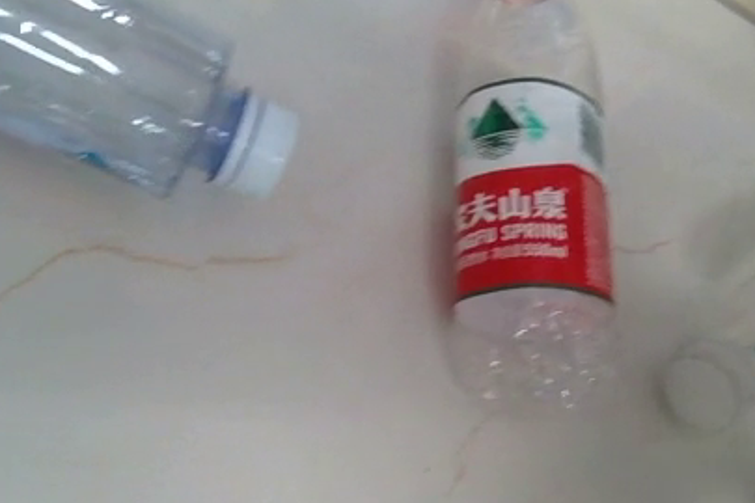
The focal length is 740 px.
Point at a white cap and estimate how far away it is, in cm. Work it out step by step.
Location: (256, 148)
Endpoints: (240, 193), (278, 106)
Apparent span = sqrt((278 - 240)^2 + (193 - 106)^2) = 95 px
Actual span: about 3.1 cm
Distance = focal length * actual span / apparent span = 740 * 3.1 / 95 = 24.1 cm
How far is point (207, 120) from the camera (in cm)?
22.2
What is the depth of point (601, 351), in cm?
27.3
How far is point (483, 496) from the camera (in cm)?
28.8
